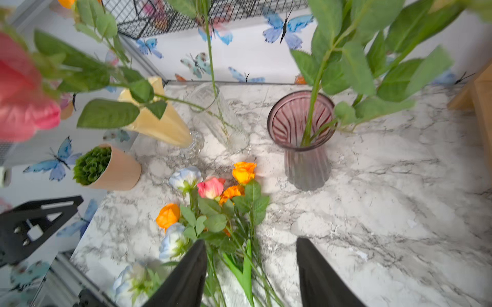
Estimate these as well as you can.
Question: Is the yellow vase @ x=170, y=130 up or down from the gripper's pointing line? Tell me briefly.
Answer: Move the gripper down.

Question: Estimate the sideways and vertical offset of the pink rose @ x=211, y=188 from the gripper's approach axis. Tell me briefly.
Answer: You'd move 3.5 in left and 6.4 in down.

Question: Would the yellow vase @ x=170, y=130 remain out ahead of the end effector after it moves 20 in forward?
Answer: No.

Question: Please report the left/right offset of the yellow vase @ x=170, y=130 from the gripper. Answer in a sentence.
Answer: I need to move sideways to line up with the yellow vase @ x=170, y=130, and the move is 7.9 in left.

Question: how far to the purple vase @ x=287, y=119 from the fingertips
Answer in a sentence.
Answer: Distance from the claw tips to the purple vase @ x=287, y=119 is estimated at 8.8 in.

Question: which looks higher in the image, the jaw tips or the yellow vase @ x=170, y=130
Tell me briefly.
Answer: In the image, the yellow vase @ x=170, y=130 appears higher than the jaw tips.

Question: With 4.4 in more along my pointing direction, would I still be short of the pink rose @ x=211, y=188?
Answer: Yes.

